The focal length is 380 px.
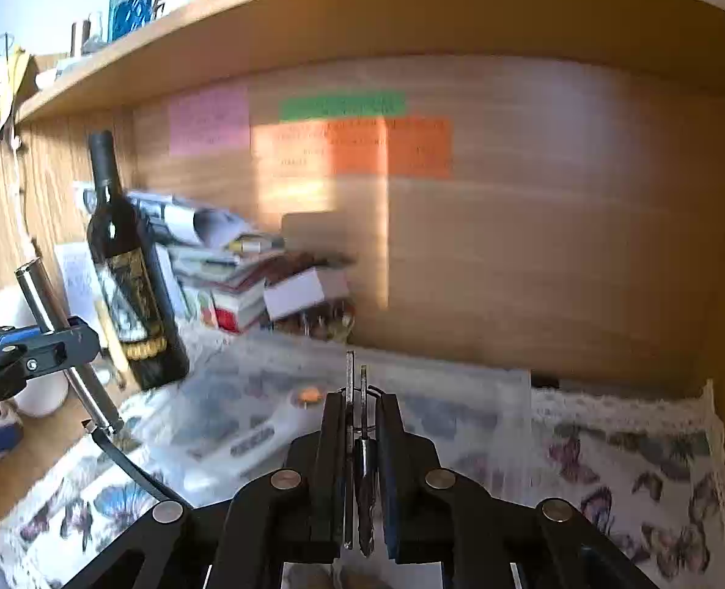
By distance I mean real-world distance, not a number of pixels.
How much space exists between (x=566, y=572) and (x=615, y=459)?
0.292 metres

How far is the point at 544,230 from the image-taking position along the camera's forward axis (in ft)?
1.108

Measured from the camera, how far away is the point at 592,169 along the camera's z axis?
29.4 centimetres

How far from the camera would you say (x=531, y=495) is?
23.6 cm

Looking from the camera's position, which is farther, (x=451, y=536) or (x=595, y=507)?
(x=595, y=507)

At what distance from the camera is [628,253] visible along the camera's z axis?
12.15 inches

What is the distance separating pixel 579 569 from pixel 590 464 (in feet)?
0.899

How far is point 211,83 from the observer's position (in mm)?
388

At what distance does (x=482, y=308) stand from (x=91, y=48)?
0.486 metres

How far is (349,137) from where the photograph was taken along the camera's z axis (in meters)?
0.372

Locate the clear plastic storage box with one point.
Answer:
(428, 399)

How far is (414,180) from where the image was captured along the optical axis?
1.207ft

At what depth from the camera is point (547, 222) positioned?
334 millimetres

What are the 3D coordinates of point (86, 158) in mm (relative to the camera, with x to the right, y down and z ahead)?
(-379, -194, 395)

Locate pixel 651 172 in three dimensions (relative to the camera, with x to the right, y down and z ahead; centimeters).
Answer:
(27.5, -12.1, 26.8)

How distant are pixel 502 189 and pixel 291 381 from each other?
28.5 centimetres

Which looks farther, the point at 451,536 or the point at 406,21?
the point at 406,21

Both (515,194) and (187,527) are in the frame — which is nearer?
(187,527)
